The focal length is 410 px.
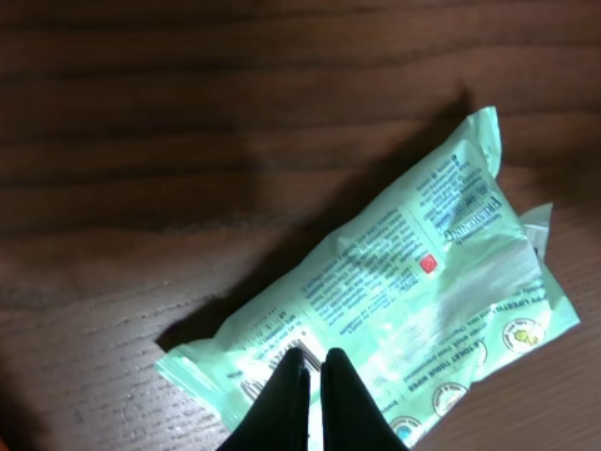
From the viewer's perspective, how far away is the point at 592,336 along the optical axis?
0.19m

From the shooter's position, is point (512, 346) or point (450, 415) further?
point (450, 415)

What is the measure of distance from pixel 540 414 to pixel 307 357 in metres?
0.14

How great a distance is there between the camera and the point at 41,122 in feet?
0.36

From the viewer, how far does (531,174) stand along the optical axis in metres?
0.16

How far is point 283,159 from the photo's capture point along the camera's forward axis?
0.431 ft

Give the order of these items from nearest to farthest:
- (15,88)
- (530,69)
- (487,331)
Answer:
(15,88) < (487,331) < (530,69)

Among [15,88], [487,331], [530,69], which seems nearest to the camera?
[15,88]

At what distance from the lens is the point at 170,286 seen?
0.422ft

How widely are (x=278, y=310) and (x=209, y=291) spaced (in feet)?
0.08

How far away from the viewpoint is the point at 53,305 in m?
0.12

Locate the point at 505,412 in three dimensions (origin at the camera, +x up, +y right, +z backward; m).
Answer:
(-0.085, 0.093, -0.180)

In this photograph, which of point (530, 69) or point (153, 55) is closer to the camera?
point (153, 55)

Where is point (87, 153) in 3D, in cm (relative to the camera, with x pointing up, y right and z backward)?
(2.0, -6.0, -11.6)

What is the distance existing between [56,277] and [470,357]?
13.0 cm

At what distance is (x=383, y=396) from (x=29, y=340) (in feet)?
0.36

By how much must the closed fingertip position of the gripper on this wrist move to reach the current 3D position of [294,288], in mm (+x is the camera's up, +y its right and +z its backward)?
(15, -3, -29)

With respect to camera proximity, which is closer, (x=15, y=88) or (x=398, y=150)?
(x=15, y=88)

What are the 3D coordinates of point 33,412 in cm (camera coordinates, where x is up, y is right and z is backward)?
(-5.7, -8.1, -12.4)

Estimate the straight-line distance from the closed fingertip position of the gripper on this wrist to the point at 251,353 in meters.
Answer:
0.03

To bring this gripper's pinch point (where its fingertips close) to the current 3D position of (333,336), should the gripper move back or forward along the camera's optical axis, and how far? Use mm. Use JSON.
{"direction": "forward", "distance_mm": 30}

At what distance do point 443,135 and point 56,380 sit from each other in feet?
0.49

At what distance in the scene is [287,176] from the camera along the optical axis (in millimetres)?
133

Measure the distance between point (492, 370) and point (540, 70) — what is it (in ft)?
0.37

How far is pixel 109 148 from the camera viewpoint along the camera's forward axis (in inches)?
4.61

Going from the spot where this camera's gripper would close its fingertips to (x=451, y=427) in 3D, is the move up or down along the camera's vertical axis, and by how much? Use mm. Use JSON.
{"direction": "down", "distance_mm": 53}

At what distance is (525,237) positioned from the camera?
125 mm
